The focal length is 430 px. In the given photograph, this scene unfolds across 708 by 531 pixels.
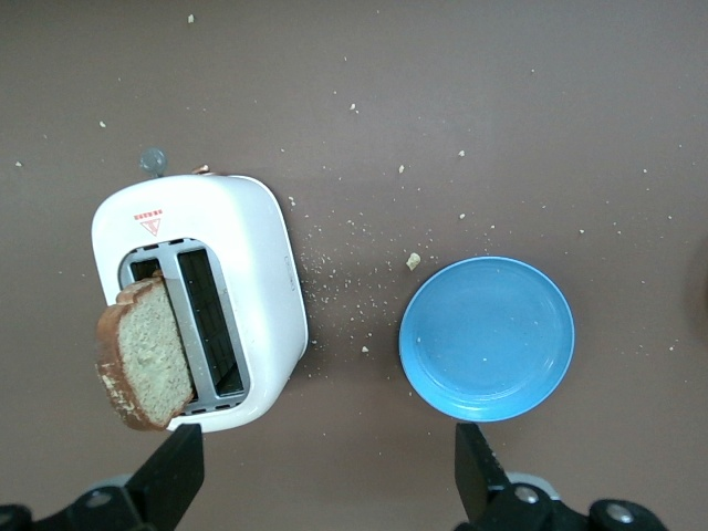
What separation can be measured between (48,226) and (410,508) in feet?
1.88

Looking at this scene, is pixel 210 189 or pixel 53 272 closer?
pixel 210 189

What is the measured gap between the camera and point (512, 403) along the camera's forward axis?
50.8 cm

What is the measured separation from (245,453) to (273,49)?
49.0cm

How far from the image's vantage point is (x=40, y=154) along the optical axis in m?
0.49

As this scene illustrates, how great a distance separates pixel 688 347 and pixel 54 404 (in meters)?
0.79

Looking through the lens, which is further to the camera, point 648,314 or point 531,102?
point 648,314

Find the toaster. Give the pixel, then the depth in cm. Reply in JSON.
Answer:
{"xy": [248, 277], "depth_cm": 34.9}

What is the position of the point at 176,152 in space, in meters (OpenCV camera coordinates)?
(-0.207, -0.135, 0.488)

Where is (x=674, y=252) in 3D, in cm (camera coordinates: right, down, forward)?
(36.1, -2.0, 48.4)

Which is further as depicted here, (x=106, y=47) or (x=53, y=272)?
(x=53, y=272)

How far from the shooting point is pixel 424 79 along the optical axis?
46.3 cm

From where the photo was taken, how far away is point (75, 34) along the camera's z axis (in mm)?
470

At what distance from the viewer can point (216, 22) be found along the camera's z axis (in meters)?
0.46

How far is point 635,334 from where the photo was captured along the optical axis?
50.3 cm

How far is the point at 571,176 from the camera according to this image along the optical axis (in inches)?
18.66

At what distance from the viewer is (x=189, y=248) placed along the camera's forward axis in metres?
0.34

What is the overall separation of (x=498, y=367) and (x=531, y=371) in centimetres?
3.9
